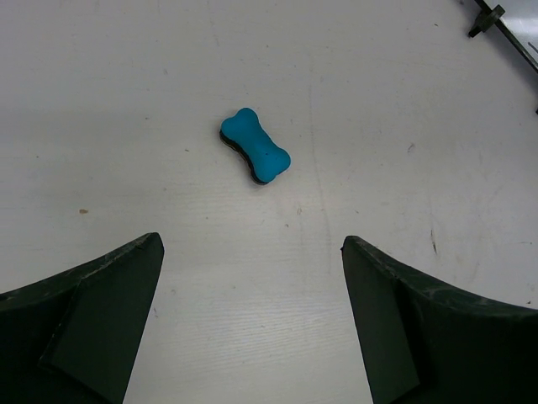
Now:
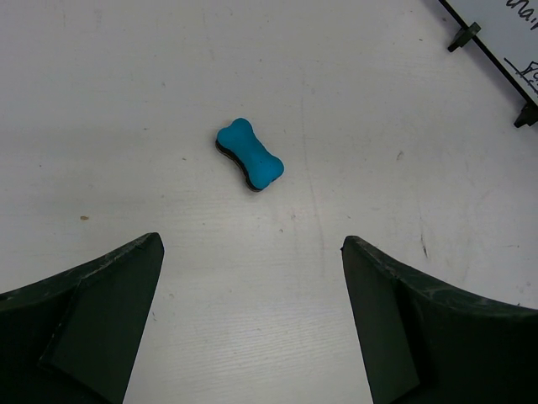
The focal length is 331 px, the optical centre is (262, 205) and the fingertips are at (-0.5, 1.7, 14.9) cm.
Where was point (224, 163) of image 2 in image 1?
[228, 154]
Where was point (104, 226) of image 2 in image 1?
[104, 220]
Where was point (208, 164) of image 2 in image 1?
[212, 156]
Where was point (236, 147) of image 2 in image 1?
[241, 139]
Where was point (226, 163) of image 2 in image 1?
[230, 155]
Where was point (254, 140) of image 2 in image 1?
[259, 131]
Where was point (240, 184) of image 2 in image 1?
[245, 177]
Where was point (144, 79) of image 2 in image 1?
[145, 66]
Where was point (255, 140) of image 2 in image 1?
[260, 131]
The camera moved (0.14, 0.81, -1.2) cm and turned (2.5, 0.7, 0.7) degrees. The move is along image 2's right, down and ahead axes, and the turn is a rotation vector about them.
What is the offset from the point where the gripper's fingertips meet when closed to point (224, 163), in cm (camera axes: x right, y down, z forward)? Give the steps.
Match in image 1: (228, 154)
Lens distortion: small
Without the rotation = (228, 154) rotated by (-2.5, -0.7, -0.7) degrees = (224, 169)
Parallax in y = 169 - 163 = 6 px, too small to triangulate
Depth by eye ~ 33.8 cm
Right of the camera = (x - centre x) * depth / focal length = (224 - 262) * 33.8 / 331 = -3.9 cm
Down from the camera = (y - centre y) * depth / focal length = (163 - 205) * 33.8 / 331 = -4.3 cm
From the fingertips = (right, down, depth) - fingertips = (-3.9, -4.3, 33.8) - (-0.5, 1.7, 14.9) = (-3.4, -6.0, 18.9) cm
Would closing now pinch that exact spot? no
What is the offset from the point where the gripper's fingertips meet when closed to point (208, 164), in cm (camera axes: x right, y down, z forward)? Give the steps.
Match in image 1: (212, 156)
Lens distortion: small
Without the rotation = (212, 156) rotated by (-2.5, -0.7, -0.7) degrees = (208, 171)
Parallax in y = 171 - 164 = 7 px, too small to triangulate
Depth by eye ~ 33.3 cm
Right of the camera = (x - centre x) * depth / focal length = (208 - 262) * 33.3 / 331 = -5.4 cm
Down from the camera = (y - centre y) * depth / focal length = (164 - 205) * 33.3 / 331 = -4.1 cm
From the fingertips = (right, down, depth) - fingertips = (-5.4, -4.1, 33.3) - (-0.5, 1.7, 14.9) = (-4.9, -5.8, 18.4) cm
Would closing now pinch that exact spot? no
